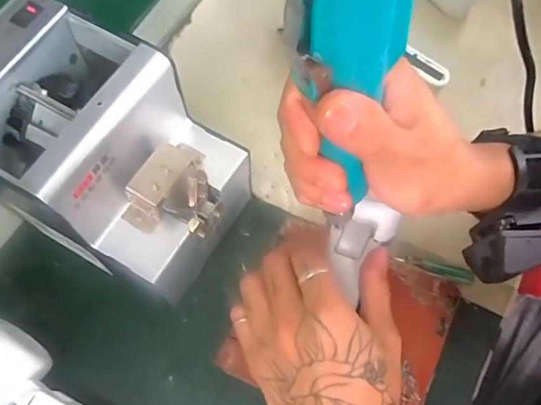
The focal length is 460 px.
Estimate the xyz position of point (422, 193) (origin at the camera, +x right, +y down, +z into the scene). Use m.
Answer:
(0.081, -0.004, 0.250)

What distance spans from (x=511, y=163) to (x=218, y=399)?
26.5 cm

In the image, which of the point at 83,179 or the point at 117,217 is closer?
the point at 83,179

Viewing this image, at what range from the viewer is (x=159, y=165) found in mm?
319

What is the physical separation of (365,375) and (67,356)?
0.781 ft

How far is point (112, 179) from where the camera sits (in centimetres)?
33.1

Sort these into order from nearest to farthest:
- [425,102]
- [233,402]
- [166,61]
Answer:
1. [425,102]
2. [166,61]
3. [233,402]

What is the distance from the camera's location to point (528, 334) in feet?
1.64

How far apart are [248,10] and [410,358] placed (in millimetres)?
389

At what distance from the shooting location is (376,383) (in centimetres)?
26.4

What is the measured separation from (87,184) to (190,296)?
13.8cm

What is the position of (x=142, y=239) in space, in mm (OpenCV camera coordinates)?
(-91, 27, 325)

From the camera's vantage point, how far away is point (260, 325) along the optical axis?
11.59 inches

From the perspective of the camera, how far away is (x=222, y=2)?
1.711 ft

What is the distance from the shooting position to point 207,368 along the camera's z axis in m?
0.36

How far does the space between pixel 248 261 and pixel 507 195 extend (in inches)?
8.03

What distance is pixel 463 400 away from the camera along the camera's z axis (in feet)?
1.13

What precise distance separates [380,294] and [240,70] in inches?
10.57

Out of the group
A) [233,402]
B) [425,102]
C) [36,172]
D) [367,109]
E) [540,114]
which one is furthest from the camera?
[540,114]

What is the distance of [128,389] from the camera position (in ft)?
1.15

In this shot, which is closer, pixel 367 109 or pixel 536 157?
pixel 367 109

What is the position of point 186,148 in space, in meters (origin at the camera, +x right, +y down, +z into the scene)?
(-0.062, -0.038, 0.352)

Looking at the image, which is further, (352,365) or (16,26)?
(16,26)
